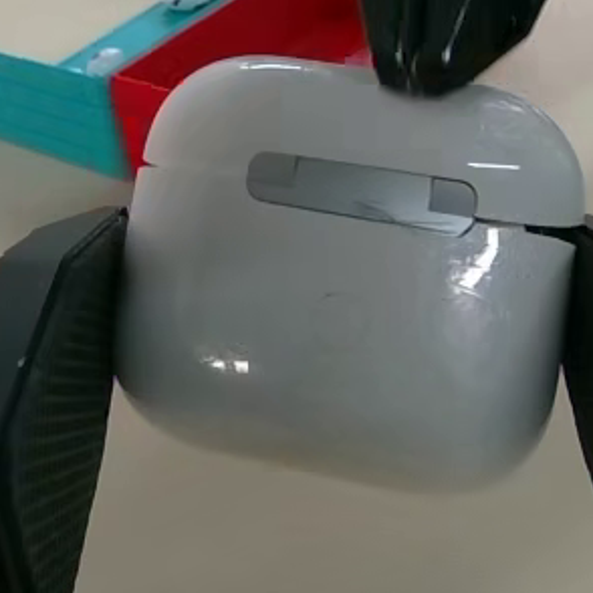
true width of the white case = 5.0 cm
